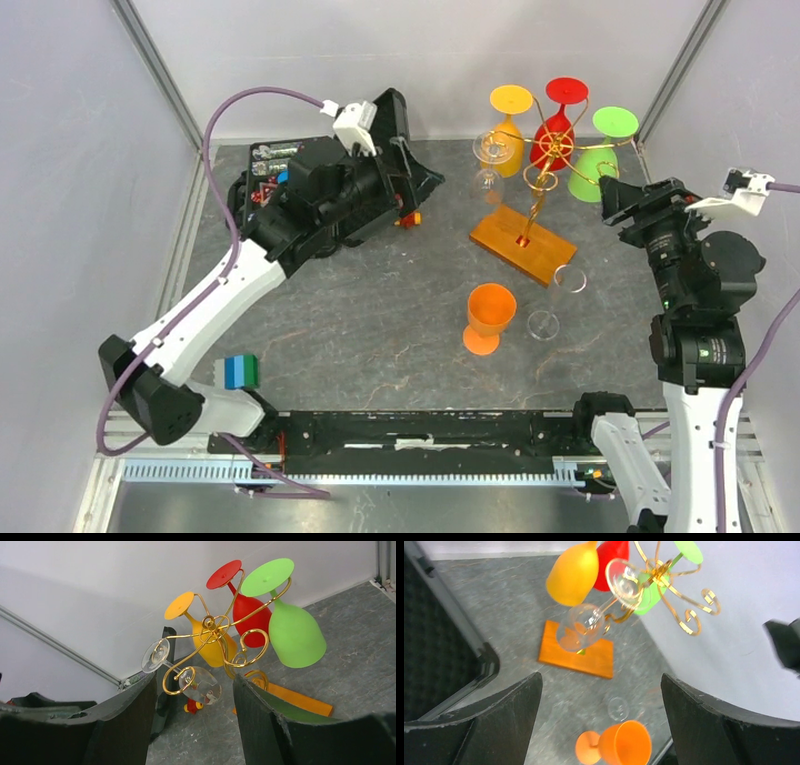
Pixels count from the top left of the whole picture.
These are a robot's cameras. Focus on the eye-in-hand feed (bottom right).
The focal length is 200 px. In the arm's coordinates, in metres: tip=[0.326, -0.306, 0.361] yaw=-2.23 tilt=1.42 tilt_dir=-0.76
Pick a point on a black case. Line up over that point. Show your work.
Black case: pixel (436, 639)
Going straight down, the gripper lands at: (518, 734)
Offset right in the picture ~ -0.152 m
Offset up in the picture ~ 0.098 m
Picture right, in the arm's axes = (cos(yaw), sin(yaw)) = (cos(-2.23), sin(-2.23)) = (-0.612, -0.790)
Picture up, in the arm's axes = (-sin(yaw), cos(yaw)) = (0.790, -0.612)
Move = offset right * picture right + offset up * picture up = -0.152 * (-0.612, -0.790) + 0.098 * (0.790, -0.612) = (0.170, 0.060) m
New position = tip + move = (0.326, -0.306) + (0.170, 0.060) = (0.496, -0.246) m
Length of the move = sqrt(0.170**2 + 0.060**2) = 0.180 m
Already lined up (within 0.02 m)? 0.180 >= 0.02, so no
